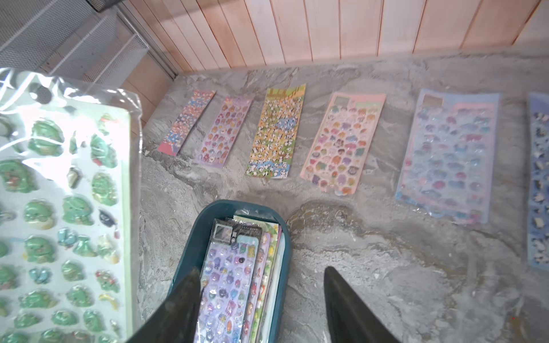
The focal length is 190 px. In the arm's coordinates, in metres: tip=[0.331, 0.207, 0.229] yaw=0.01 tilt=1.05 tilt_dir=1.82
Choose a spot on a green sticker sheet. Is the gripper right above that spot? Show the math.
Green sticker sheet: pixel (59, 208)
Spot straight below the gripper: (325, 287)
Error right in the picture ~ -0.130 m
Error up in the picture ~ 0.038 m
Picture right, in the arm's axes = (cos(yaw), sin(yaw)) = (cos(0.01), sin(0.01)) = (1.000, 0.010)
Picture up, in the arm's axes = (-sin(yaw), cos(yaw)) = (-0.010, 1.000)
Move = error right * picture right + error up * picture up = -0.130 * (1.000, 0.010) + 0.038 * (-0.010, 1.000) = (-0.130, 0.037) m
Goal = tip + move = (0.331, 0.207) + (-0.130, 0.037) = (0.201, 0.244) m
Length of the move = sqrt((-0.130)**2 + 0.037**2) = 0.135 m
Lined up (within 0.02 m)? 0.135 >= 0.02, so no
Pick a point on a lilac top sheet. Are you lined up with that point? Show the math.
Lilac top sheet: pixel (228, 282)
Spot straight below the gripper: (325, 287)
Error right in the picture ~ -0.144 m
Error up in the picture ~ 0.006 m
Picture right, in the arm's axes = (cos(yaw), sin(yaw)) = (cos(0.01), sin(0.01)) = (1.000, 0.010)
Picture up, in the arm's axes = (-sin(yaw), cos(yaw)) = (-0.010, 1.000)
Move = error right * picture right + error up * picture up = -0.144 * (1.000, 0.010) + 0.006 * (-0.010, 1.000) = (-0.144, 0.005) m
Goal = tip + move = (0.331, 0.207) + (-0.144, 0.005) = (0.187, 0.212) m
Length of the move = sqrt((-0.144)**2 + 0.005**2) = 0.144 m
Lined up (within 0.02 m)? 0.144 >= 0.02, so no
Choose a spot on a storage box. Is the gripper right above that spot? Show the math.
Storage box: pixel (190, 237)
Spot straight below the gripper: (325, 287)
Error right in the picture ~ -0.194 m
Error up in the picture ~ 0.065 m
Picture right, in the arm's axes = (cos(yaw), sin(yaw)) = (cos(0.01), sin(0.01)) = (1.000, 0.010)
Picture up, in the arm's axes = (-sin(yaw), cos(yaw)) = (-0.010, 1.000)
Move = error right * picture right + error up * picture up = -0.194 * (1.000, 0.010) + 0.065 * (-0.010, 1.000) = (-0.195, 0.063) m
Goal = tip + move = (0.331, 0.207) + (-0.195, 0.063) = (0.136, 0.270) m
Length of the move = sqrt((-0.195)**2 + 0.063**2) = 0.205 m
Lined up (within 0.02 m)? 0.205 >= 0.02, so no
